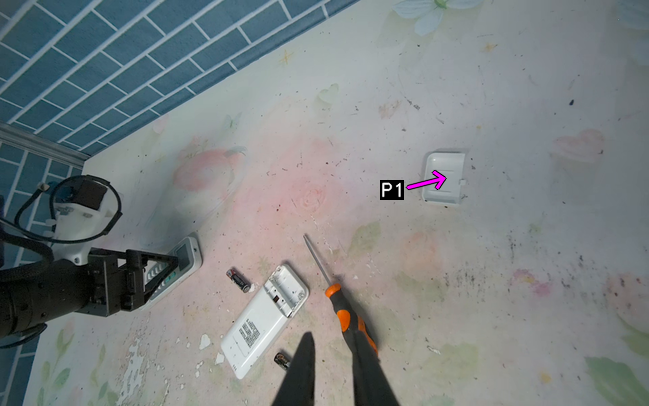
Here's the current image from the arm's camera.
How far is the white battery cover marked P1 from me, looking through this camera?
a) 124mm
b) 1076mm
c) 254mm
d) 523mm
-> c) 254mm
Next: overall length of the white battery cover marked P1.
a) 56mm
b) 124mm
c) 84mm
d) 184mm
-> a) 56mm
